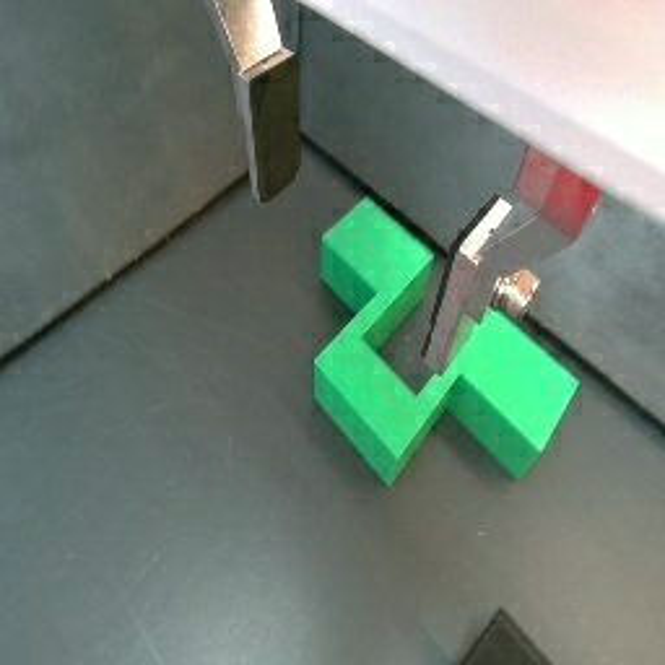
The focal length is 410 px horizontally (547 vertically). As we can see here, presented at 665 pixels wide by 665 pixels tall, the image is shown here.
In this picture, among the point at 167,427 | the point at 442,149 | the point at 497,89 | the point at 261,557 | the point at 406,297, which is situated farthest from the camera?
the point at 442,149

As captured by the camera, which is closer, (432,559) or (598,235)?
(432,559)

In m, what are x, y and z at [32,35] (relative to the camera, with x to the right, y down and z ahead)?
(-0.179, -0.138, 0.248)

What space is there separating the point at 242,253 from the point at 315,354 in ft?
0.286

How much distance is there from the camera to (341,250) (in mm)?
266

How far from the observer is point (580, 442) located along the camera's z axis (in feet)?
0.796

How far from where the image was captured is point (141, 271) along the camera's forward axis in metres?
0.293

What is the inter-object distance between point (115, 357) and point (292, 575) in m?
0.153

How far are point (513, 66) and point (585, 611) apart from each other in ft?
0.710

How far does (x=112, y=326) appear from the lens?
0.271m

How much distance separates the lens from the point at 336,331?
0.274m

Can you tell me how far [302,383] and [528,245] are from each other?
0.567 ft

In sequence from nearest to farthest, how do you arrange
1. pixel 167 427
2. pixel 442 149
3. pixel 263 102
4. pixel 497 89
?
pixel 497 89, pixel 263 102, pixel 167 427, pixel 442 149

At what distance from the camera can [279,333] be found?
10.70 inches

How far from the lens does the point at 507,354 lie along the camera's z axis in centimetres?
23.3

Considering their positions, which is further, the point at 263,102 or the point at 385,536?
the point at 385,536

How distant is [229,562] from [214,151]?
0.749 ft

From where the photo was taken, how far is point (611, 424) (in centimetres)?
24.9

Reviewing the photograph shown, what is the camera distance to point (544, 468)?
23.4 cm

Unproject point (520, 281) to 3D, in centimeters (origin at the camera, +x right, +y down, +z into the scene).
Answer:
(5.4, -1.1, 11.2)

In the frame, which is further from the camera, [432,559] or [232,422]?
[232,422]

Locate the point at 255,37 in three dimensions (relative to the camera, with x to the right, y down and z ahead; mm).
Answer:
(-24, -80, 144)

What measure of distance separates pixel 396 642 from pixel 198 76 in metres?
0.311
